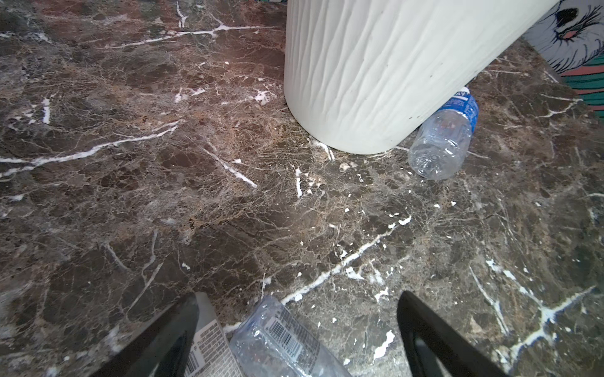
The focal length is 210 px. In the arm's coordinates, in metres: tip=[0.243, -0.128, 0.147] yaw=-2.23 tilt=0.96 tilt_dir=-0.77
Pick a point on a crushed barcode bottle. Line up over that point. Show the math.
Crushed barcode bottle: at (275, 348)
Spot straight below the gripper: (275, 303)
Gap right in the image ≈ 0.000 m
Gap up in the image ≈ -0.028 m
Image right, in the arm's axes = (cos(yaw), sin(yaw)) = (cos(-2.23), sin(-2.23)) = (-0.612, -0.790)
Image up, in the arm's axes = (-sin(yaw), cos(yaw)) = (0.790, -0.612)
Move = gap right × image right + gap up × image up = 0.000 × (-0.612, -0.790) + (-0.028) × (0.790, -0.612) = (-0.022, 0.017) m
Goal = tip + move = (0.243, -0.128) + (-0.022, 0.017) = (0.221, -0.111) m
Distance to move = √((-0.022)² + 0.017²) = 0.028 m
Lined up already (within 0.02 m)? 0.028 ≥ 0.02, so no
